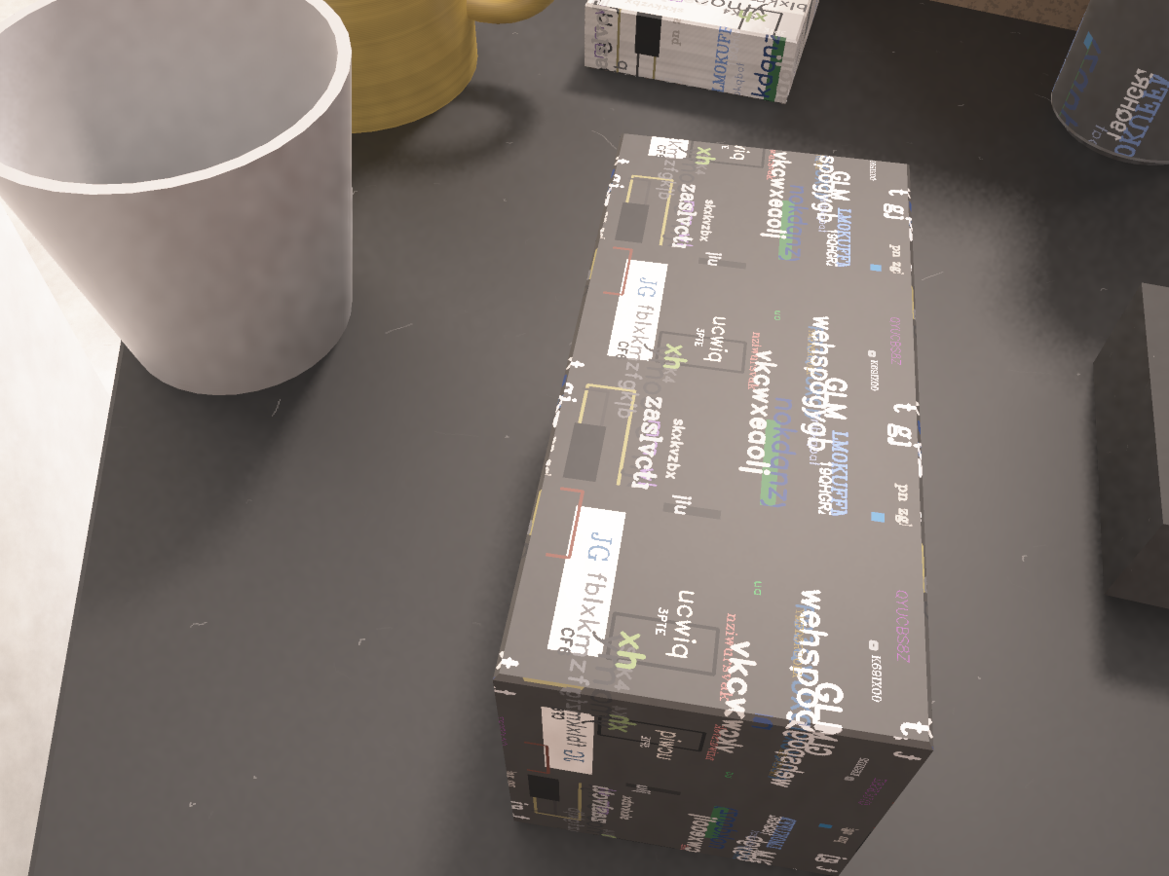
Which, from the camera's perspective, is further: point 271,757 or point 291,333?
point 291,333

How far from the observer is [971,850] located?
199 mm

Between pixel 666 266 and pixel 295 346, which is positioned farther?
pixel 295 346

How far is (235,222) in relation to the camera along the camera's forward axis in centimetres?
21.5

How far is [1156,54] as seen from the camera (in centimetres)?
29.7

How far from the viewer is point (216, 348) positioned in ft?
0.813

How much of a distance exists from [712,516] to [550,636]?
0.033 metres

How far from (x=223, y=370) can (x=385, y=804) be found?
115 millimetres

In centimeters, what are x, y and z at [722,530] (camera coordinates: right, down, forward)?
(2.2, 1.5, 16.3)

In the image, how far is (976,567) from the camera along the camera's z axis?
23.7cm

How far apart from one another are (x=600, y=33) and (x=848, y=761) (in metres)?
0.269

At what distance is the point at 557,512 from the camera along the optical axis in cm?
16.5

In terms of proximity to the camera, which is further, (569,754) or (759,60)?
(759,60)

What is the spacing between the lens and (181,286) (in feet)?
0.739

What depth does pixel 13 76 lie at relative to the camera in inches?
9.29

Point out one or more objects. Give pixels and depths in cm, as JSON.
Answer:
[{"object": "box", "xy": [730, 518], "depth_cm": 16.5}]

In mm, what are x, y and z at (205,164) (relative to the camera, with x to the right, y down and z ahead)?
(-104, -75, 281)

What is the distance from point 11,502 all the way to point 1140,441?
74.5 cm
